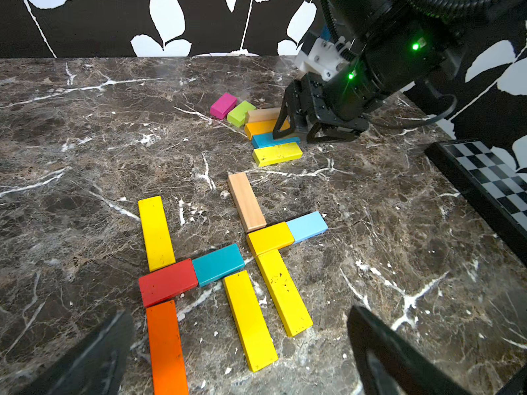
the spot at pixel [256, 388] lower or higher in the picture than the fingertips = lower
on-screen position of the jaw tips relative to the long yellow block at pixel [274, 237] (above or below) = below
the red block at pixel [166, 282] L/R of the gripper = left
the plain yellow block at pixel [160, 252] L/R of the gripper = left
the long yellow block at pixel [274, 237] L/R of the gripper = right
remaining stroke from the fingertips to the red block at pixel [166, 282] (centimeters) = 12
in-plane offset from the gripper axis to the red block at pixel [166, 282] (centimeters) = left 8 and down 11
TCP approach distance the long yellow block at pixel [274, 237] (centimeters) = 18
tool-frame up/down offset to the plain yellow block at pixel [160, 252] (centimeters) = down 9
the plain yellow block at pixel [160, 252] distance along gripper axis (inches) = 6
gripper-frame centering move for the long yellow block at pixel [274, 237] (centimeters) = right 5 and down 10
